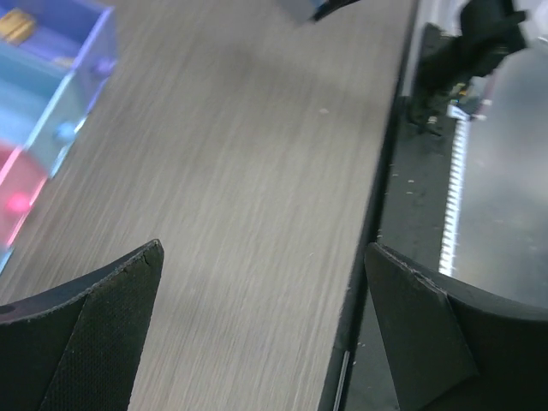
[request] How far is the spot at pixel x=217, y=346 from me, looking through this camera? Answer in m.
[reply] 0.344 metres from the camera.
[request] camera to the spot at pixel x=364, y=139 distance pls
Answer in m.
[reply] Maybe 0.470 metres.
[request] depth check: the spot at pixel x=268, y=287 vs the spot at pixel x=469, y=165, which is farther
[reply] That would be the spot at pixel x=469, y=165.
[request] Find the distance between the spot at pixel x=19, y=327 and the camera. Answer in m.
[reply] Maybe 0.063 metres.
[request] What's the camera's distance to the spot at pixel x=253, y=342? Answer in m.
[reply] 0.357 metres.
[request] Distance of the spot at pixel x=516, y=123 from the lens? Answer in m.
[reply] About 0.601 metres from the camera.
